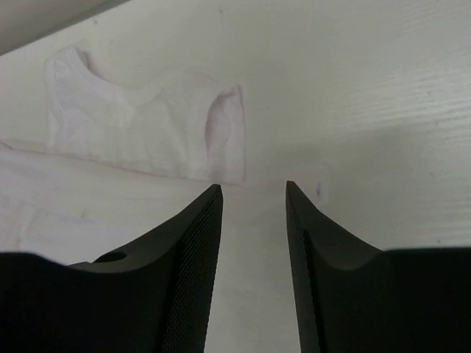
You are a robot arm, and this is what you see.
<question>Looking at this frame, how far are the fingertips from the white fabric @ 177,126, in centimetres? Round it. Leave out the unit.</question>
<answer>13</answer>
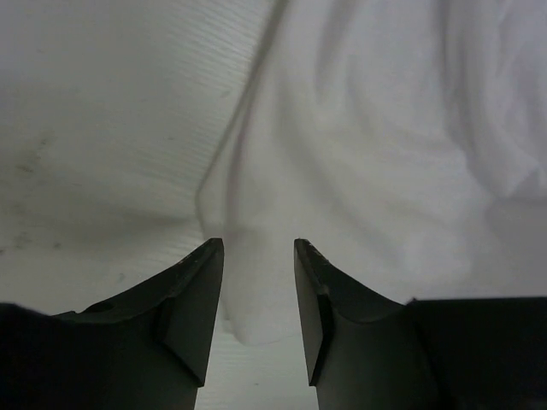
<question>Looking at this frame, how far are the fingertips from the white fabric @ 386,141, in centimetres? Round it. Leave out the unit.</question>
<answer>10</answer>
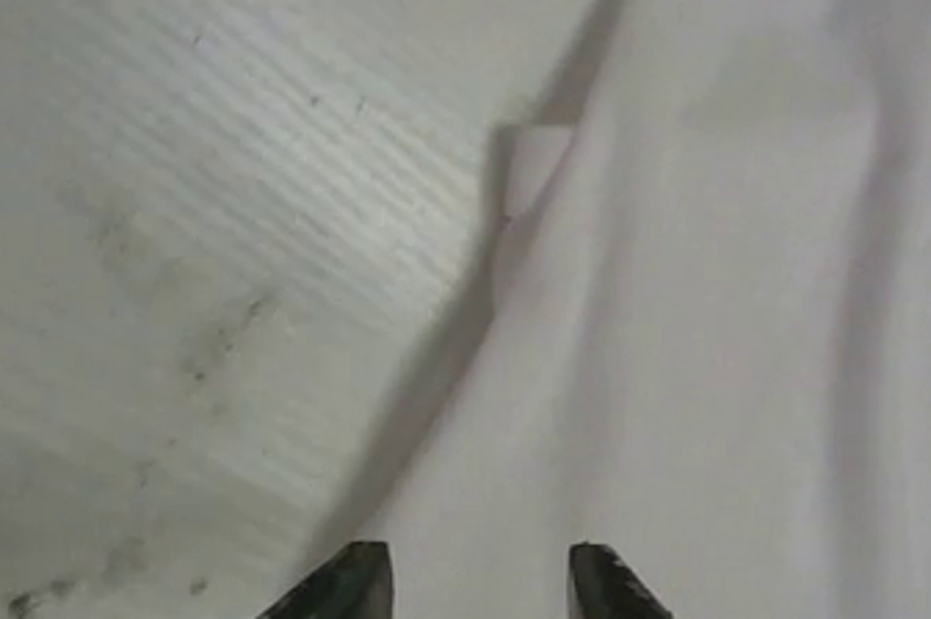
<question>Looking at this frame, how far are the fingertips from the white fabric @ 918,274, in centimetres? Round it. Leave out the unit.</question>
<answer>16</answer>
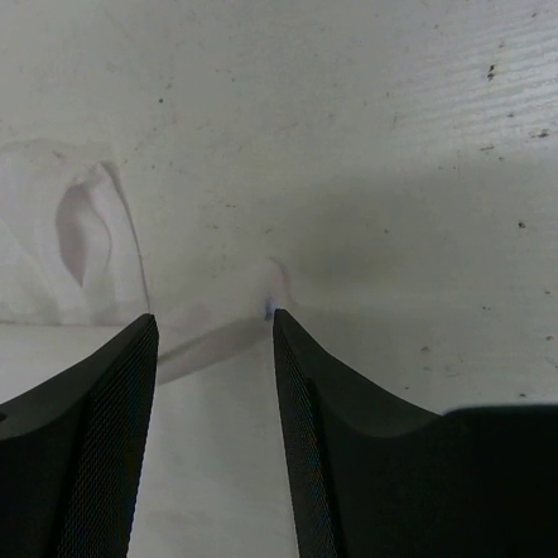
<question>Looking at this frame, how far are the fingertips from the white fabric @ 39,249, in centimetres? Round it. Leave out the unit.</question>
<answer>10</answer>
